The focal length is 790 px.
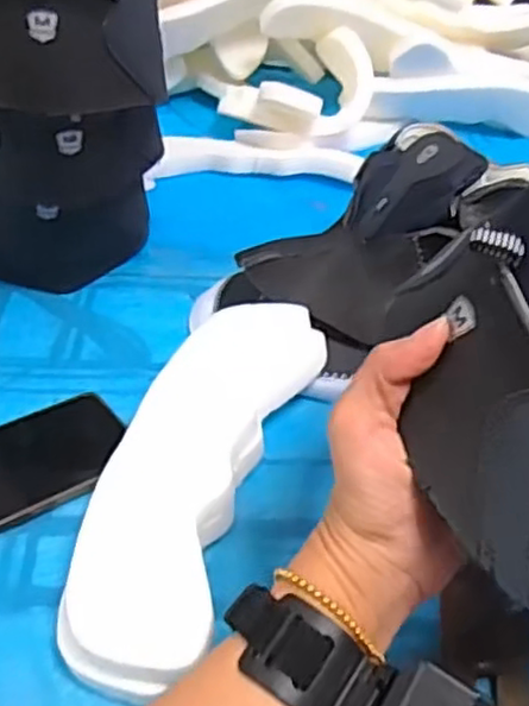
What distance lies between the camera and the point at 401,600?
34.0cm

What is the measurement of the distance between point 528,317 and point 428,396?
5.6 cm

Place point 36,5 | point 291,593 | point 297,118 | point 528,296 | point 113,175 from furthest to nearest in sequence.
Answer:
point 297,118
point 113,175
point 36,5
point 291,593
point 528,296

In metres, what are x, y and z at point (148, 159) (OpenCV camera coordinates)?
(-0.092, -0.152, 0.620)

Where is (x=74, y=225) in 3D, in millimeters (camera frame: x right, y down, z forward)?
(-150, -101, 624)

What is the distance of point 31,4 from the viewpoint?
477 millimetres

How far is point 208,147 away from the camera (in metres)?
0.831

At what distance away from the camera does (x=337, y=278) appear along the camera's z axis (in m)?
0.585

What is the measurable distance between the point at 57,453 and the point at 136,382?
245 millimetres

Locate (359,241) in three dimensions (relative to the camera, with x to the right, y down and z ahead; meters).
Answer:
(0.072, -0.084, 0.598)

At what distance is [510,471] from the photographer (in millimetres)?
294

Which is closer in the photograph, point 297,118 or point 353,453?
point 353,453

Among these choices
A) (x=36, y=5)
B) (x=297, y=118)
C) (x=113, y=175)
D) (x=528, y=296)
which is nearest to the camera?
(x=528, y=296)

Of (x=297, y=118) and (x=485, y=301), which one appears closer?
(x=485, y=301)

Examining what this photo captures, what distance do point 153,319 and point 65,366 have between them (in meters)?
0.084

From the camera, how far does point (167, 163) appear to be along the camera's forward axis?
0.824 m

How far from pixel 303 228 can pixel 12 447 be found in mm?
343

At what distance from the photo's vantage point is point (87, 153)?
558 millimetres

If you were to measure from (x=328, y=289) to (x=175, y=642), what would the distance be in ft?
0.940

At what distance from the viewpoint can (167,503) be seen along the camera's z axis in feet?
1.392

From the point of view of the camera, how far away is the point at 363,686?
1.049 ft

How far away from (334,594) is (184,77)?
2.639ft
